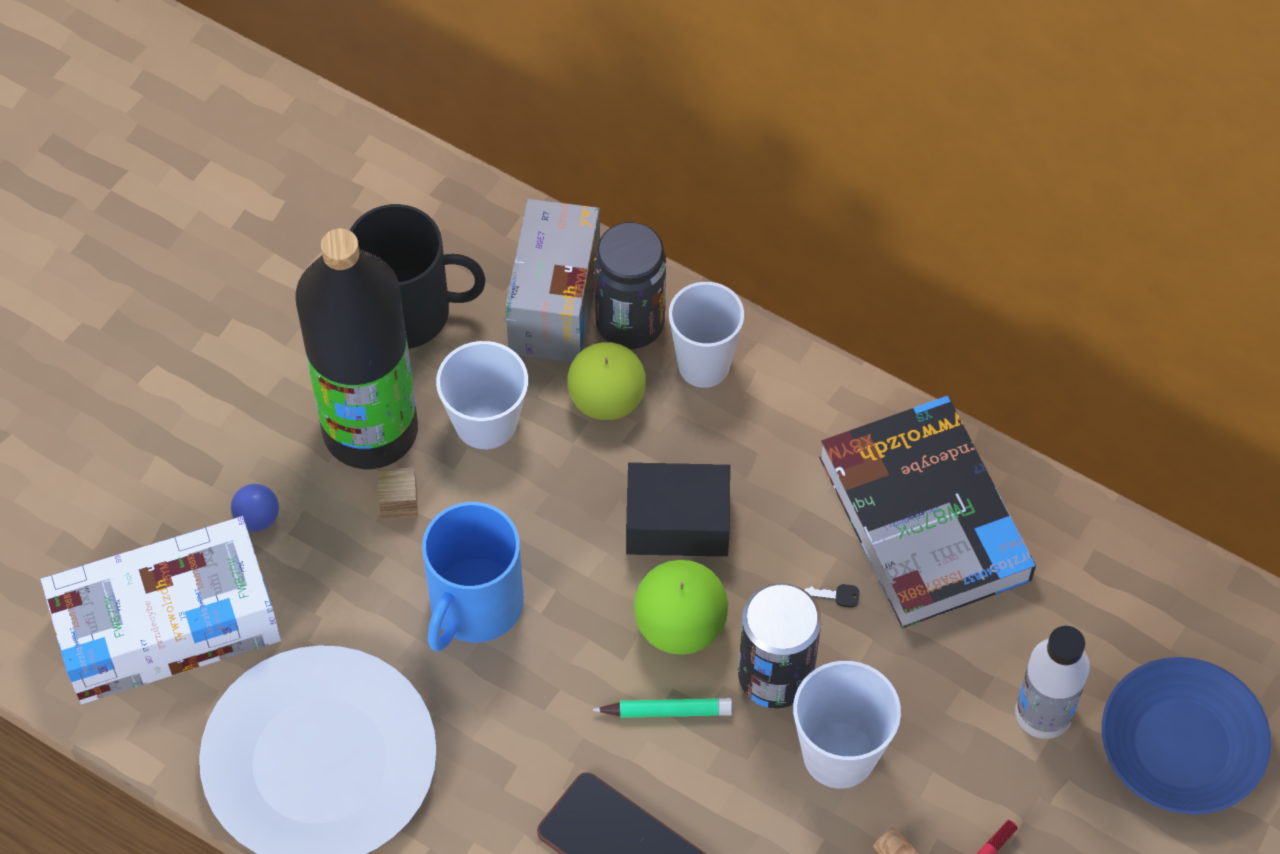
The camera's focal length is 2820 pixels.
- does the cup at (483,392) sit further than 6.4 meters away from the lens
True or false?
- false
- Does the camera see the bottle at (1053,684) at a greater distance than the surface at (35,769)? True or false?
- false
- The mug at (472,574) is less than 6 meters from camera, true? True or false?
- true
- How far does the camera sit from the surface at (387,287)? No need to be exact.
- 2.4 meters
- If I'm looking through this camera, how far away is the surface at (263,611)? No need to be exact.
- 2.4 meters
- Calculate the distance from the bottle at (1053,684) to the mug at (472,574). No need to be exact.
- 0.5 meters
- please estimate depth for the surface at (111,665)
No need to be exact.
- 2.4 meters
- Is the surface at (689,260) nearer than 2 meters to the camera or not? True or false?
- false
